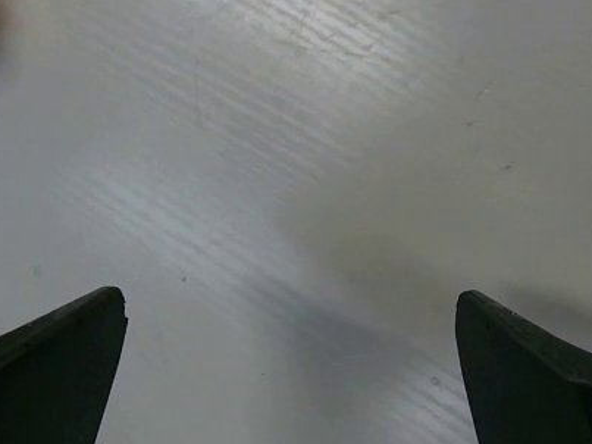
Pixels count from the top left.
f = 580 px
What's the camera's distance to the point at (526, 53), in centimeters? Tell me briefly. The point at (526, 53) has a depth from the camera of 15.5cm.
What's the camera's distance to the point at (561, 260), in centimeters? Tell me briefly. The point at (561, 260) sits 16.0cm from the camera.
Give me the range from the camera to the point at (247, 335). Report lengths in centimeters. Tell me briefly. Relative to the camera, the point at (247, 335) sits at a depth of 19.9cm.
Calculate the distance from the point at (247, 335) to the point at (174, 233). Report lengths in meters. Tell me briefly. The straight-line distance between the point at (247, 335) and the point at (174, 233) is 0.044m.
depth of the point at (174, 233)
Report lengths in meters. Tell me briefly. The z-distance from the camera to the point at (174, 233) is 0.202m.
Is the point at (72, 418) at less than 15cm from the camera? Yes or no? yes
